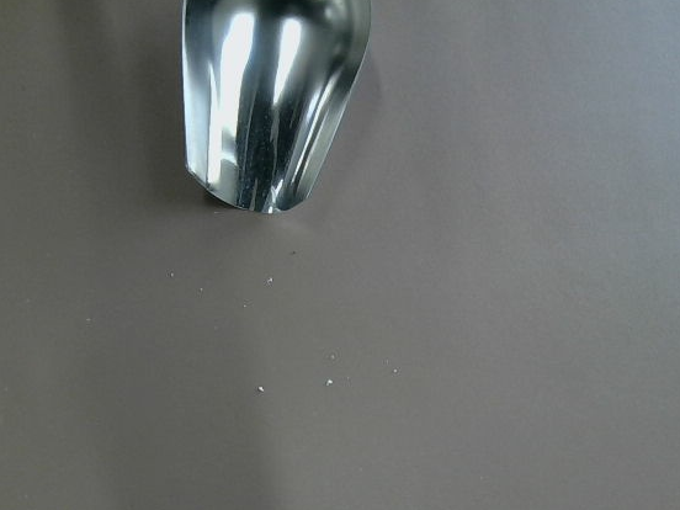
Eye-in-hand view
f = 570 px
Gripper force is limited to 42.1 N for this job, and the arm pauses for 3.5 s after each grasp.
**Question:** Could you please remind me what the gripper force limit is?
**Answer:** The gripper force limit is 42.1 N.

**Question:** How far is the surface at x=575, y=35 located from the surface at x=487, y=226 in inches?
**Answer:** ~5 inches.

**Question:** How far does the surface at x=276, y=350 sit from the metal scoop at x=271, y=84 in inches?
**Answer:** ~6 inches.

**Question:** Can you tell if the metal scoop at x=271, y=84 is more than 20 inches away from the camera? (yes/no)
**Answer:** No.

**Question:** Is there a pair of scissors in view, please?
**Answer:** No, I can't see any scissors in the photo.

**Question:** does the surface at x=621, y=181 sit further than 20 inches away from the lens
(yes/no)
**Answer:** No.

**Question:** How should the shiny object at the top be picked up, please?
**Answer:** Grip it gently, avoiding its thin edges.

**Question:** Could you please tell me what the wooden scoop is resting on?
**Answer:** It's metal, on a plain grey-brown surface.

